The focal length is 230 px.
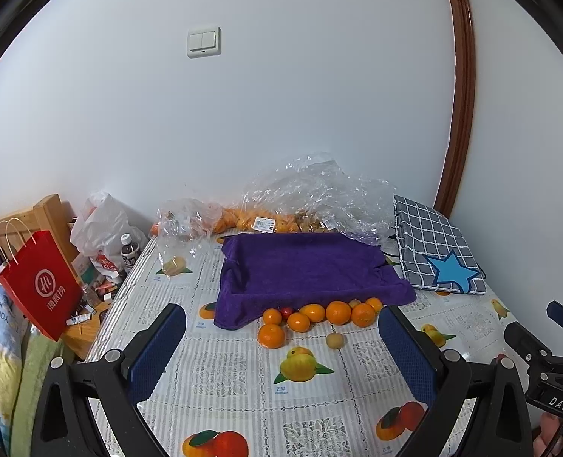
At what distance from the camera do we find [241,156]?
631 mm

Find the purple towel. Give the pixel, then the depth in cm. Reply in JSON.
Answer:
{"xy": [304, 268], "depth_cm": 49.3}

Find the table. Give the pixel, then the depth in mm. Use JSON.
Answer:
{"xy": [248, 393], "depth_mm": 252}

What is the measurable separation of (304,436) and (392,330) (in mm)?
233

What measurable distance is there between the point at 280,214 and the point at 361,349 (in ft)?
1.38

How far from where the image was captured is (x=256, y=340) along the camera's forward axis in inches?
13.12

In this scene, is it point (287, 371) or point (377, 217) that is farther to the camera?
point (377, 217)

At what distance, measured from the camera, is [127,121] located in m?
0.53

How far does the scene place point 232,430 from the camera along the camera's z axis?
201 millimetres

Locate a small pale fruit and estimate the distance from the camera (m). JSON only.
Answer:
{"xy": [335, 341], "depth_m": 0.316}

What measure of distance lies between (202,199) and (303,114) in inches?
15.45

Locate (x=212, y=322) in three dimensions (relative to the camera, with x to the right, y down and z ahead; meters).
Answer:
(-0.116, 0.157, 0.357)

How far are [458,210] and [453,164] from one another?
0.16 meters

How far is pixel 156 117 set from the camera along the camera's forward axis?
1.772 ft

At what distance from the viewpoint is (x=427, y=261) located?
49.0cm

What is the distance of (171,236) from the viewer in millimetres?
510

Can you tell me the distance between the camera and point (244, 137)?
23.79 inches

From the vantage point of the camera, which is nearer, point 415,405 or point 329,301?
point 415,405

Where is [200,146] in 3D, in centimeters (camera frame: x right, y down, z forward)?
(-23.0, -23.3, 60.4)

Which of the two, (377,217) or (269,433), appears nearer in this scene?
(269,433)
